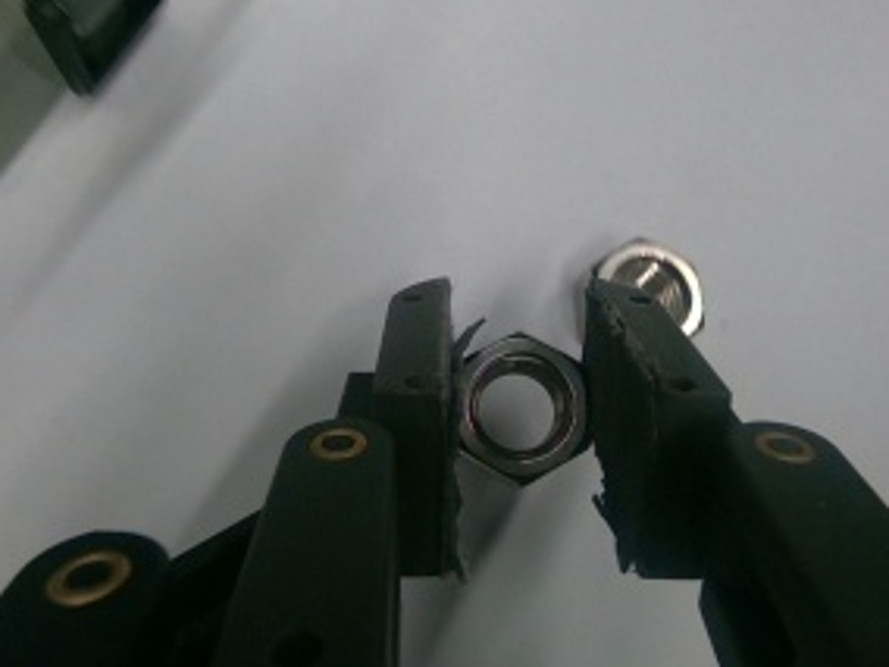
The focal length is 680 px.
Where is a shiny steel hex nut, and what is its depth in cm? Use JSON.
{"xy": [518, 355], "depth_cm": 9.9}
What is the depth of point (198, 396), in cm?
12.0
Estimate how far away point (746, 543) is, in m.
0.061
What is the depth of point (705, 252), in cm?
14.4
